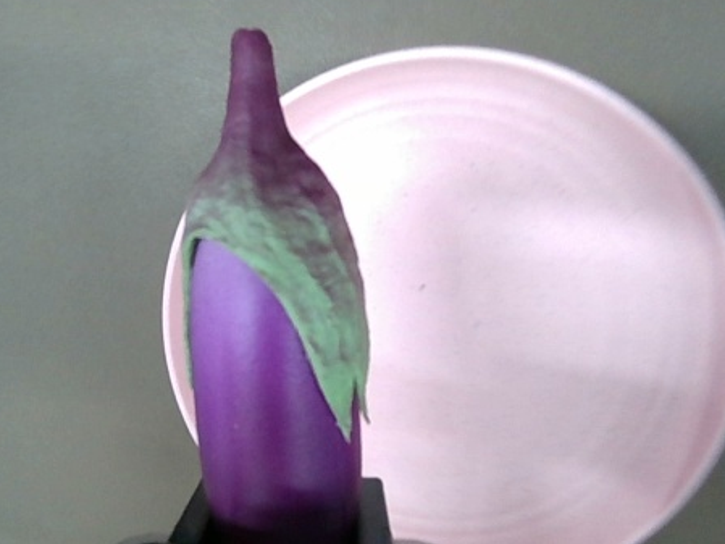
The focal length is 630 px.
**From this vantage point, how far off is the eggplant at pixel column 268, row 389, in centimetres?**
11.0 centimetres

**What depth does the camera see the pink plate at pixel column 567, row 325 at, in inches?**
8.7 inches

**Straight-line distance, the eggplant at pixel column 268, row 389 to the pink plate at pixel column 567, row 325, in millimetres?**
141 millimetres

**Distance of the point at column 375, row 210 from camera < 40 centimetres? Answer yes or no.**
yes

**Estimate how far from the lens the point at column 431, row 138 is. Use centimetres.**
21.2 centimetres

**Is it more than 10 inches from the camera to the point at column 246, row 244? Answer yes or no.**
no

